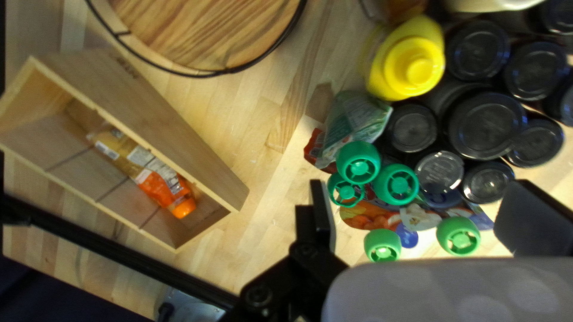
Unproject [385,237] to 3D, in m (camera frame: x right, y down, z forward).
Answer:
(0.087, 0.061, 0.270)

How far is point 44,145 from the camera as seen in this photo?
1.226ft

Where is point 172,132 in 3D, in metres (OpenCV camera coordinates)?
(-0.136, -0.042, 0.378)

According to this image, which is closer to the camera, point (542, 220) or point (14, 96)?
point (542, 220)

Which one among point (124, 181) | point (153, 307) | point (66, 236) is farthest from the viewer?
point (153, 307)

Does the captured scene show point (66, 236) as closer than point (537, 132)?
No

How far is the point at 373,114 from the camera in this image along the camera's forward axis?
0.265 meters

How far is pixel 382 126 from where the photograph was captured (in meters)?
0.244

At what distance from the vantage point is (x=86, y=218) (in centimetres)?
51.4

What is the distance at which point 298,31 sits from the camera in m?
0.348

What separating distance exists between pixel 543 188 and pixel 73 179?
570mm

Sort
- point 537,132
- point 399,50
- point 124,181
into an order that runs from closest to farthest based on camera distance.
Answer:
1. point 399,50
2. point 537,132
3. point 124,181

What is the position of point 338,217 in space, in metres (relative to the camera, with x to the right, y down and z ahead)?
(0.076, 0.071, 0.441)

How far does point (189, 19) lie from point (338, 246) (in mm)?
353

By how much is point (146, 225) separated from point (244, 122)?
7.64 inches

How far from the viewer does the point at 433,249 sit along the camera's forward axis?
0.439 m

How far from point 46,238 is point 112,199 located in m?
0.260

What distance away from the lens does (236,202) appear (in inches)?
15.81

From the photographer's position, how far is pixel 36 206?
51.9cm

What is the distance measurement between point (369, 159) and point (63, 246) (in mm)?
577

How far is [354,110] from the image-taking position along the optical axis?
0.294 meters

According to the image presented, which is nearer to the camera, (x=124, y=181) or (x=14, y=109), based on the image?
(x=14, y=109)

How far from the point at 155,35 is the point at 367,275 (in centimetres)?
35.9
